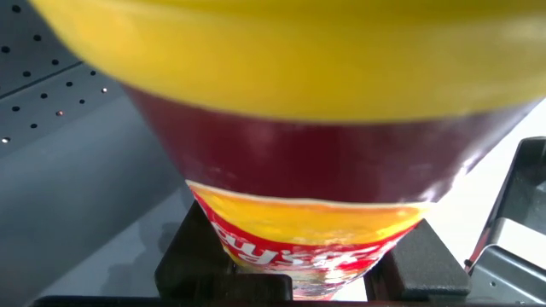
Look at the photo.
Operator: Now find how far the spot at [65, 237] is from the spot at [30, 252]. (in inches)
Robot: It comes to 1 inch.
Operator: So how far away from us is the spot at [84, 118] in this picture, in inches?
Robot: 12 inches from the camera.
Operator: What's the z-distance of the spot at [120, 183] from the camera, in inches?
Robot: The camera is 10 inches from the spot at [120, 183].
